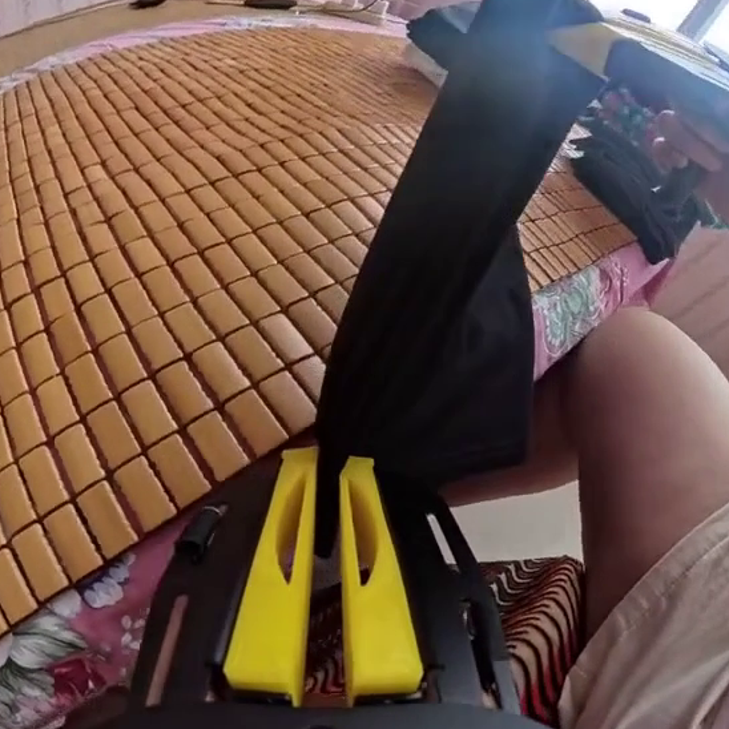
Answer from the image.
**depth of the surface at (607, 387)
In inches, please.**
11.9 in.

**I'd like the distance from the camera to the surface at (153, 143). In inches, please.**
That's 12.8 in.

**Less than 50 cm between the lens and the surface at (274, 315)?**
Yes

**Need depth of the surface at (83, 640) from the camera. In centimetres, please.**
The surface at (83, 640) sits about 12.8 cm away.

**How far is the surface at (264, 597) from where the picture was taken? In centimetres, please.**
6.4 cm.

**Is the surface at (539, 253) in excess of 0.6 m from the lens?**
No

